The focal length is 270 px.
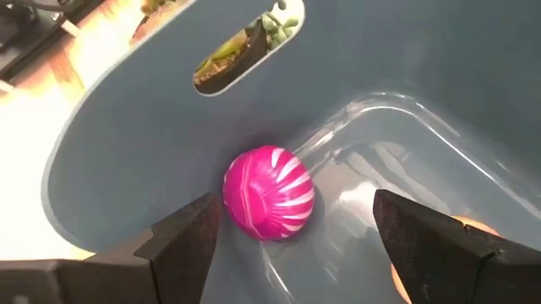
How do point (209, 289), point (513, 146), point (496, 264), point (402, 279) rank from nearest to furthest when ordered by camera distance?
point (496, 264), point (402, 279), point (209, 289), point (513, 146)

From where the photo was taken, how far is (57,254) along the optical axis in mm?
225

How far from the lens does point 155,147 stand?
0.392 ft

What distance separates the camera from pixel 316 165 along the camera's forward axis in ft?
0.60

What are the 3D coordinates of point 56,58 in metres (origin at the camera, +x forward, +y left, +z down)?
(0.321, 0.254, -0.112)

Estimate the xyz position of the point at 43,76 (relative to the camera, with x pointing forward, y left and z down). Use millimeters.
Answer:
(316, 265, -90)

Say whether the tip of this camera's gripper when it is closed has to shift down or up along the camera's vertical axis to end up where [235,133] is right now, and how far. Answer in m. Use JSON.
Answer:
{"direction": "up", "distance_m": 0.030}

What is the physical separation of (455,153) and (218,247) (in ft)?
0.48

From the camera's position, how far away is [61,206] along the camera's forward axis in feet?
0.29

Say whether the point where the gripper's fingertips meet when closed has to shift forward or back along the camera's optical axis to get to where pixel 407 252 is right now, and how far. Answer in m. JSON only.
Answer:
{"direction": "back", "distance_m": 0.025}

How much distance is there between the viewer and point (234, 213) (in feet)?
0.49

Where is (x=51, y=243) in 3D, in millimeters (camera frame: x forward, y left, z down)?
(231, 187, 76)

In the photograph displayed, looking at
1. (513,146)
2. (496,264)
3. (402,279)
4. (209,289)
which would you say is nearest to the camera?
(496,264)

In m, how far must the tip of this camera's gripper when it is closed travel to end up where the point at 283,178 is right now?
0.03

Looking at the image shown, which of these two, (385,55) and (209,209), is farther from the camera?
(385,55)

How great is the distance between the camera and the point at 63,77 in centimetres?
30.4

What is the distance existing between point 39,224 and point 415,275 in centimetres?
29.8

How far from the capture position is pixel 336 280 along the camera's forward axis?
0.519 ft

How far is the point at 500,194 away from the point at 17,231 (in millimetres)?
370

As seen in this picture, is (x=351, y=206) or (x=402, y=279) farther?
(x=351, y=206)

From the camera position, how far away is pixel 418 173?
16.3 centimetres

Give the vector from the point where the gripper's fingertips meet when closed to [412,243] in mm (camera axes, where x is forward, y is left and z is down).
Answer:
(-28, -31, 8)

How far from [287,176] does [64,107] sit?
0.28 metres

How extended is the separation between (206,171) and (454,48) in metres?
0.14

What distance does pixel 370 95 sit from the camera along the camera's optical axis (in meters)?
0.18

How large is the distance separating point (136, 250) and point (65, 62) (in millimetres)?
349

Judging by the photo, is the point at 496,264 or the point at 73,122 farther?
the point at 73,122
